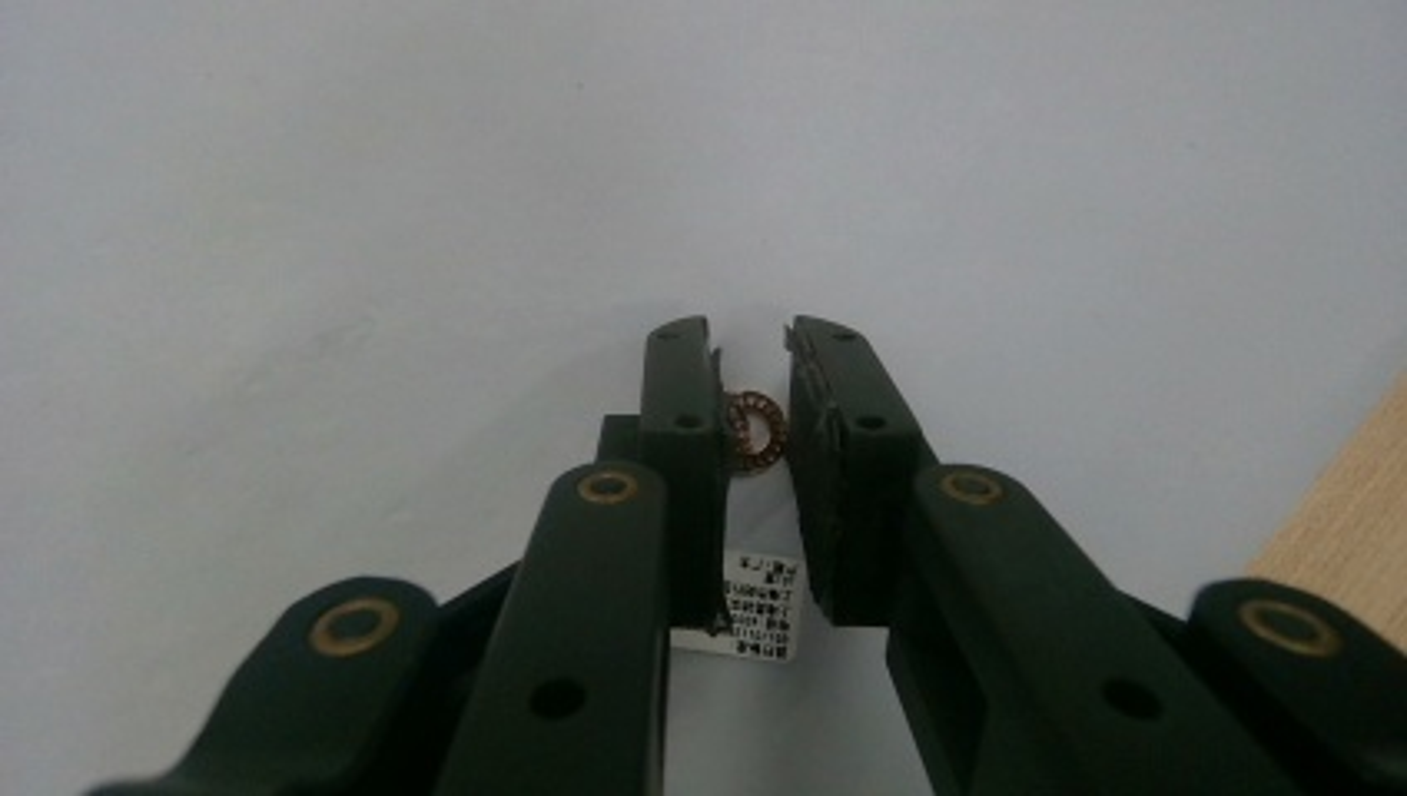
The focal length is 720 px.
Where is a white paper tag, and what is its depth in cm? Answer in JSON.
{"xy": [764, 578], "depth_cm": 10.9}
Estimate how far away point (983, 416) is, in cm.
11.5
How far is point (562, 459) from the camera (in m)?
0.112
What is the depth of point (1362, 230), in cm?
12.2
